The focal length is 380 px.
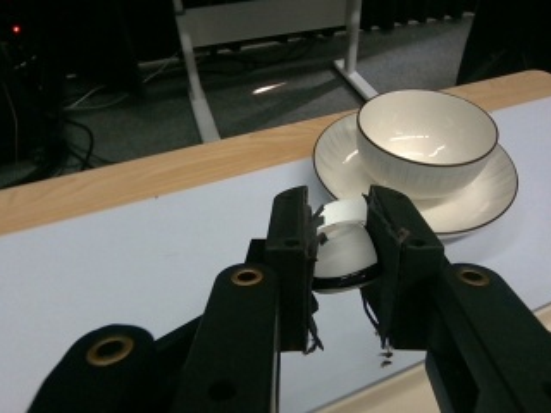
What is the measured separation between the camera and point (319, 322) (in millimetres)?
259

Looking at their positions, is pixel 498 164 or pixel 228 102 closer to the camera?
pixel 498 164

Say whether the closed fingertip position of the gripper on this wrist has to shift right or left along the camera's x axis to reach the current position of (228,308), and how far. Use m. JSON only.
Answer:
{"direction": "left", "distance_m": 0.026}

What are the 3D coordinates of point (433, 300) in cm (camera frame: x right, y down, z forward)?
(3.3, 2.0, 7.7)

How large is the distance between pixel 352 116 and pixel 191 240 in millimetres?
205

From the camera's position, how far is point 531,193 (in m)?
0.337

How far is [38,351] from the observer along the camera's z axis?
258 mm

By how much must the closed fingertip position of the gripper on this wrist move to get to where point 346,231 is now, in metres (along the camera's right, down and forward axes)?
(0.001, -0.001, -0.014)

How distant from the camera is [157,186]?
39.9 centimetres

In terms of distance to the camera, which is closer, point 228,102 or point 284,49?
point 228,102

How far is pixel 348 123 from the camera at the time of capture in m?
0.383

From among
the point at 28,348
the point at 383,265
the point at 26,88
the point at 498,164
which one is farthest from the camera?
the point at 26,88

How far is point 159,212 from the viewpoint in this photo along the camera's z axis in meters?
0.345

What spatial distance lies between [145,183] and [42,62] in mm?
1572

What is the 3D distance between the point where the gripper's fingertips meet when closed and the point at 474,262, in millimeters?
226

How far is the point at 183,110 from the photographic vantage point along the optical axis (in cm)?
172.0

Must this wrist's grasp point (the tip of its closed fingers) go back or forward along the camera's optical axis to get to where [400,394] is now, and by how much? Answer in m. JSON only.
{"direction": "forward", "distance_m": 0.104}

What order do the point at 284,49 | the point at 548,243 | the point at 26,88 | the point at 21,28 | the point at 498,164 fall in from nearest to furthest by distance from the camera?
the point at 548,243
the point at 498,164
the point at 26,88
the point at 21,28
the point at 284,49

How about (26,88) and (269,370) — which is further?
(26,88)

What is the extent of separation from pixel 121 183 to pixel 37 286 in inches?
5.58

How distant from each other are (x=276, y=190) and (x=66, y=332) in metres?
0.200

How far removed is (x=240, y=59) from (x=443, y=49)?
116.0 cm

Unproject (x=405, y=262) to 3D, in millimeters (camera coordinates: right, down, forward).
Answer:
(27, 12, 77)

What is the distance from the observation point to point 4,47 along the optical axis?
1.202 m

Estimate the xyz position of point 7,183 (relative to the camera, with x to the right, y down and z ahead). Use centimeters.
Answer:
(-87.5, -7.7, 128.7)

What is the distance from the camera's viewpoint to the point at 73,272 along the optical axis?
0.302 m

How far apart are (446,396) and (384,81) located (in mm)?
1937
